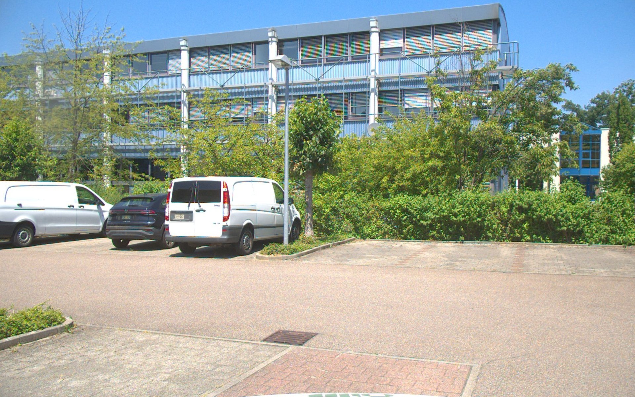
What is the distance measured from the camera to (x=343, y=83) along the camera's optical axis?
28.8 metres

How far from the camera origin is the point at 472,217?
51.1ft

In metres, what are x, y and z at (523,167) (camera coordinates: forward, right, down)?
(17.95, 6.75, -0.90)

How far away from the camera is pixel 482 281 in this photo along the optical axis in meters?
9.18

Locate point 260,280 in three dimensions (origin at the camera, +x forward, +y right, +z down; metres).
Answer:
(9.61, -1.11, 1.46)

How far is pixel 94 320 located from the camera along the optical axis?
6.97 m

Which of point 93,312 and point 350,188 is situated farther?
point 350,188

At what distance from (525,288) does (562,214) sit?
7.06 meters

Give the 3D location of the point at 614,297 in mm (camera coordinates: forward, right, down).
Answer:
(7697, 4213, 1403)

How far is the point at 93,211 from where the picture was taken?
59.7 feet

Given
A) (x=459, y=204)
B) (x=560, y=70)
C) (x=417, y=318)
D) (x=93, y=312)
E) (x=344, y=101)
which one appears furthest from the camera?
(x=344, y=101)

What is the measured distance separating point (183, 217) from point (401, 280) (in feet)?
19.7

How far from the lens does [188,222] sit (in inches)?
505

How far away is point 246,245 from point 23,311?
6.50 m

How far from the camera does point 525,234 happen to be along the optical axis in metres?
15.2

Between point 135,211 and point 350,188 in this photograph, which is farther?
point 350,188

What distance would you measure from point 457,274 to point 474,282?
95 centimetres

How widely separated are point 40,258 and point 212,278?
6.00 metres

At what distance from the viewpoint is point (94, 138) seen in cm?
2925

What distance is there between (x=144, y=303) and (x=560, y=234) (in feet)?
39.9

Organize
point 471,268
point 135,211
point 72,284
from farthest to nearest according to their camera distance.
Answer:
point 135,211, point 471,268, point 72,284

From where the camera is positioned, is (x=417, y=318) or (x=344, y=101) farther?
(x=344, y=101)

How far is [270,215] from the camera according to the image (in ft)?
47.5
